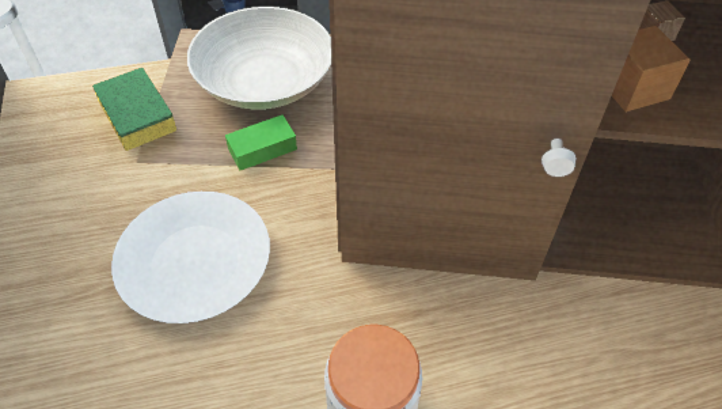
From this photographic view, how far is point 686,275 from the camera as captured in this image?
2.429ft

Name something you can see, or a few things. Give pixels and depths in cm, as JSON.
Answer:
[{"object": "cube", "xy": [649, 71], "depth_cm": 54.1}, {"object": "block", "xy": [662, 19], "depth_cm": 61.2}, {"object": "plate", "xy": [190, 257], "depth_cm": 75.8}, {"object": "sponge", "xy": [135, 108], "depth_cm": 85.8}]

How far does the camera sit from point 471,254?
71.5cm

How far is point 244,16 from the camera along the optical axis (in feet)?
3.136

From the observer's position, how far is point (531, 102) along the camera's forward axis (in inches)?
20.79

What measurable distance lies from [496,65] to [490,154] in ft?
0.338

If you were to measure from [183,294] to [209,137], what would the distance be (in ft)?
0.761

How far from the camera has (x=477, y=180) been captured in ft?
2.015

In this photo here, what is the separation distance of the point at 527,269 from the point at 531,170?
0.556 feet

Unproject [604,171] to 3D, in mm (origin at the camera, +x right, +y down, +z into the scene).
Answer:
(309, -42, 829)

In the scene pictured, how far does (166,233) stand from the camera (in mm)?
775

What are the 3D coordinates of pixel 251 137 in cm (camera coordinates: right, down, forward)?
(-13.8, -8.5, 83.6)

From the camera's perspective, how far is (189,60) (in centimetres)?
88.4

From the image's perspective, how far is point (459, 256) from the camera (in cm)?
72.0
